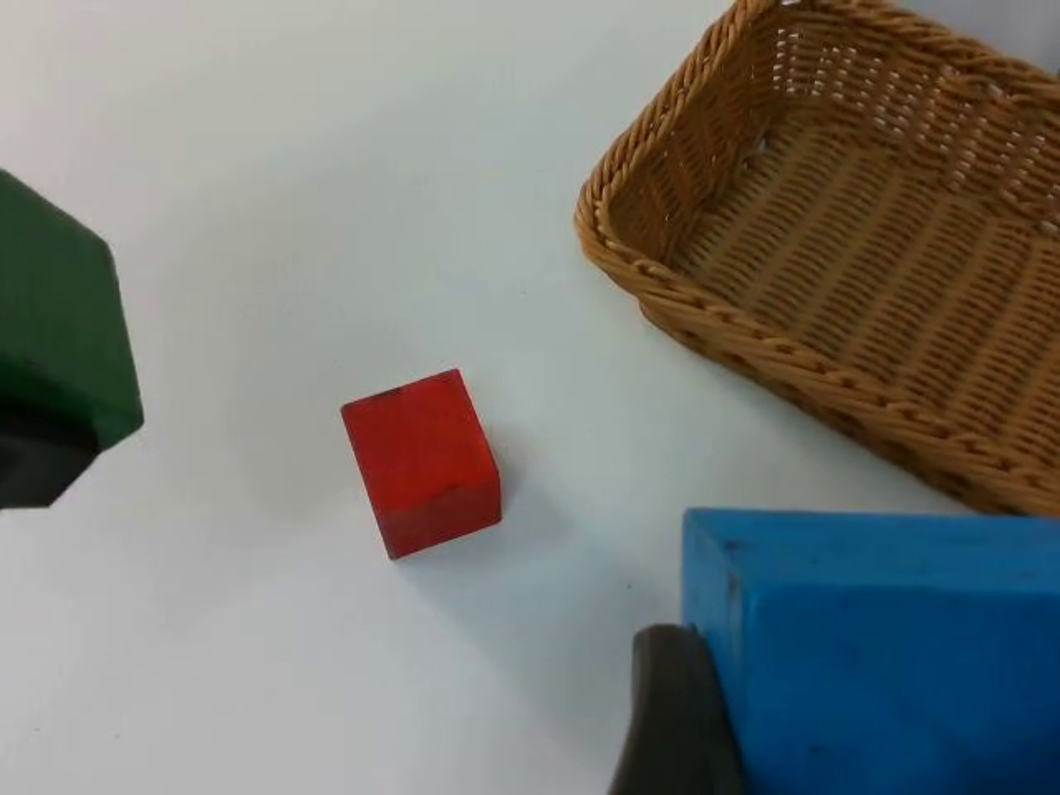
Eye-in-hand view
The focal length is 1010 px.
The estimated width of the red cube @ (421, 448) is 4.7 cm.
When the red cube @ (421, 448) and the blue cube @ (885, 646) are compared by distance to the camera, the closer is the blue cube.
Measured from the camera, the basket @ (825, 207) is 47.5 cm away.
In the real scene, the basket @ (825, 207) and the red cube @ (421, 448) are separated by 23.2 cm, point to point.
